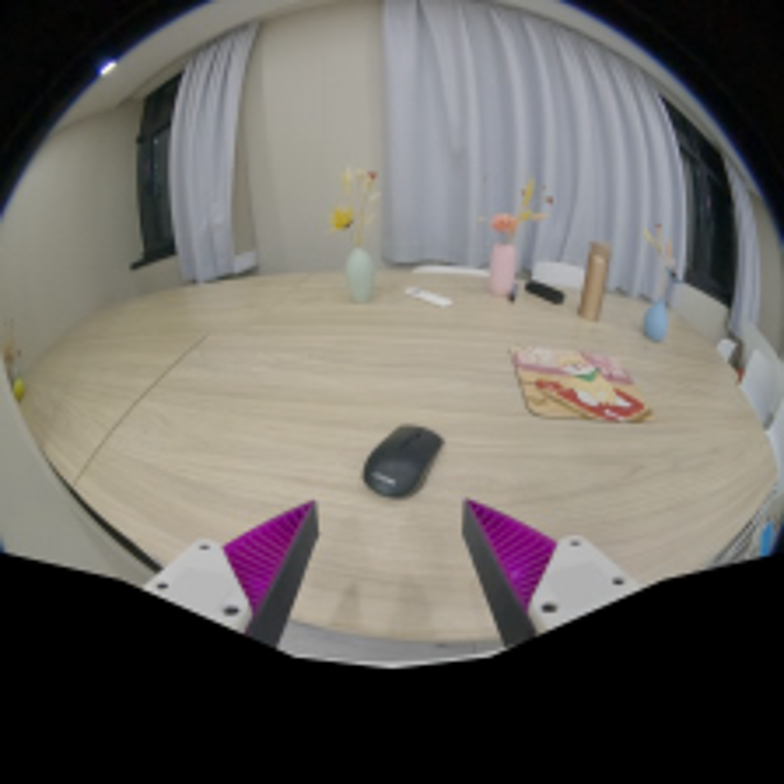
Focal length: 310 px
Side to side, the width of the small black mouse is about 5.5 cm.
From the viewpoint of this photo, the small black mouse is 29.7 cm away.
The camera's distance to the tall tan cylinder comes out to 59.2 cm.
